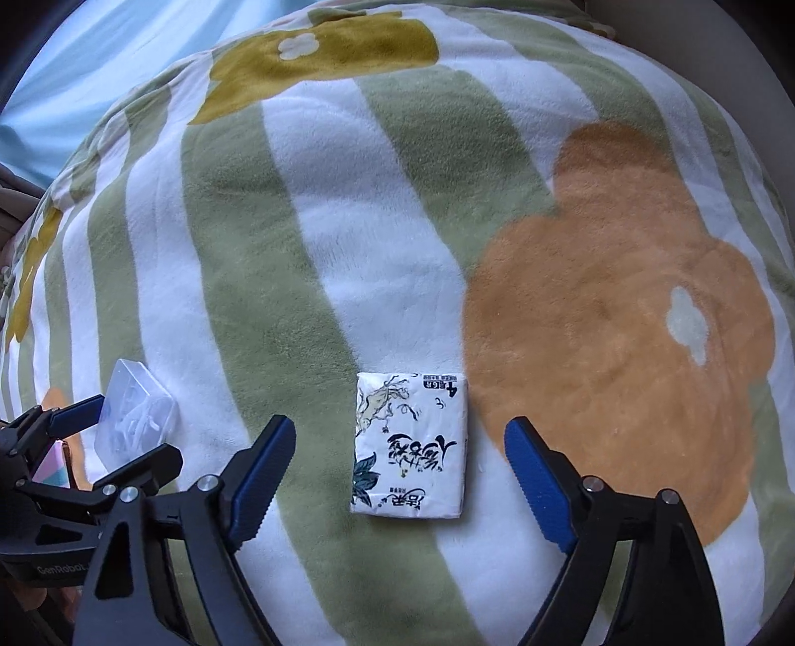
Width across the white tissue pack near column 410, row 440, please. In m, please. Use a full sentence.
The white tissue pack near column 410, row 440 is roughly 0.046 m across.
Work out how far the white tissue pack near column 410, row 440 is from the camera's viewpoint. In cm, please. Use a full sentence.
Seen from the camera, the white tissue pack near column 410, row 440 lies at a depth of 11.8 cm.
